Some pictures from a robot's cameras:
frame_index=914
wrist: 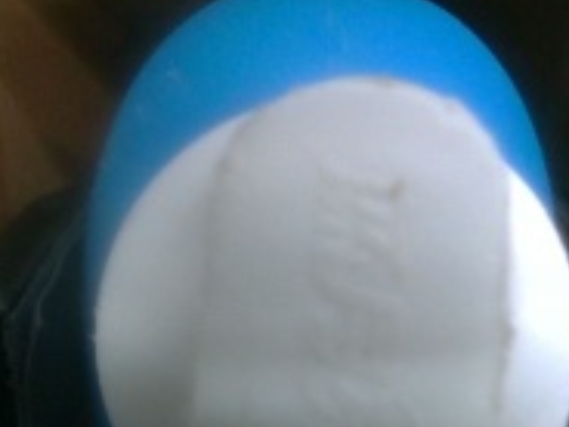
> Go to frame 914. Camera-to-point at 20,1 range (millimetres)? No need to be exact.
111 millimetres.
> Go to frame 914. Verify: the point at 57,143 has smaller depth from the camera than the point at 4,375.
No.
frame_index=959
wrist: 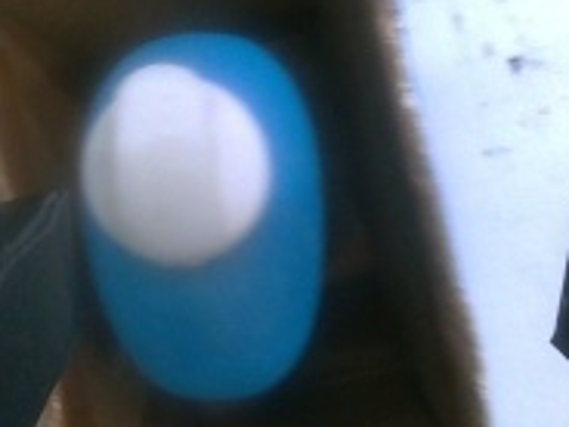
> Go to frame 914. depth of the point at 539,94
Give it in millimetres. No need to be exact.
119 millimetres.
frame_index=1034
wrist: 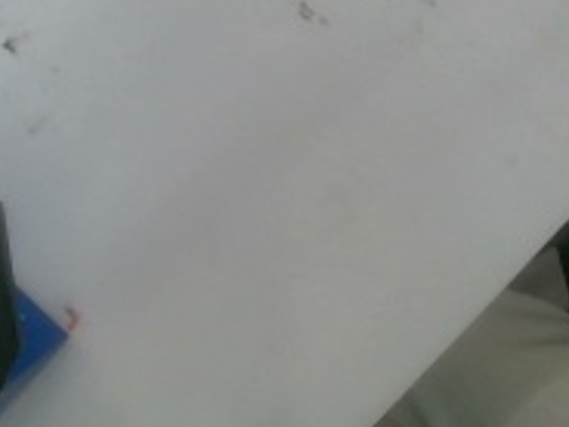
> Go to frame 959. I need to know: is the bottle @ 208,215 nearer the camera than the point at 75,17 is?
Yes.
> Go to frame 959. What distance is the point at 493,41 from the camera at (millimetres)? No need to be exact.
306 millimetres.
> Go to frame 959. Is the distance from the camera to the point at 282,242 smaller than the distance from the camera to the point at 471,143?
Yes.
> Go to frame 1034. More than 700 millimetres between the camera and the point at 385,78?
No.
